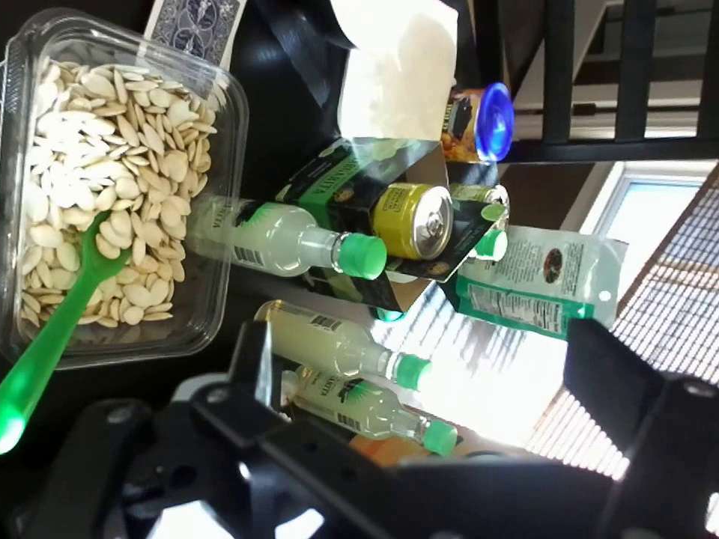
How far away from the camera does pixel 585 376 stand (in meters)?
0.154

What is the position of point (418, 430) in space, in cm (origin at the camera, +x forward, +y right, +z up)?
(46.6, 4.8, -13.6)

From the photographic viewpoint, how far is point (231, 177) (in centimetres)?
36.2

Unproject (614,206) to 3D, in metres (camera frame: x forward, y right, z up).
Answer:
(2.120, 0.939, 0.235)

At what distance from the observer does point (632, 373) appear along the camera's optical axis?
0.133 m

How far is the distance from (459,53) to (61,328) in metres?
0.565

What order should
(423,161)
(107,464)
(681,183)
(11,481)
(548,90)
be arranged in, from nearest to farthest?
(107,464) < (11,481) < (423,161) < (548,90) < (681,183)

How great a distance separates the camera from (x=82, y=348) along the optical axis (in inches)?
12.42

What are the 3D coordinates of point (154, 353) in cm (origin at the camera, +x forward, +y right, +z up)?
(34.2, -13.1, -5.4)

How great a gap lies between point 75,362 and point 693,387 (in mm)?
298

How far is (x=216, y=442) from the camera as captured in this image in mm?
104

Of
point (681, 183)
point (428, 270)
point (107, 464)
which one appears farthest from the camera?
point (681, 183)

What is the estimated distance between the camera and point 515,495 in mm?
90

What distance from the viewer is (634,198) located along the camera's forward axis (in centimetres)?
212.5

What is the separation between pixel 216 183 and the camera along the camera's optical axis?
359 mm

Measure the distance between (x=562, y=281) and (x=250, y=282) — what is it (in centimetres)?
40.3

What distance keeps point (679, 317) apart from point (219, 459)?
1847 millimetres

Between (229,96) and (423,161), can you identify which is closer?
(229,96)

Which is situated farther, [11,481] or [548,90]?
[548,90]

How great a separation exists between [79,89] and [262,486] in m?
0.264

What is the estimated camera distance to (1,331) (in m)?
0.289

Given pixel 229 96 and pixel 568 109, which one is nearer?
pixel 229 96

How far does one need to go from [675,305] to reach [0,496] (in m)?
1.805
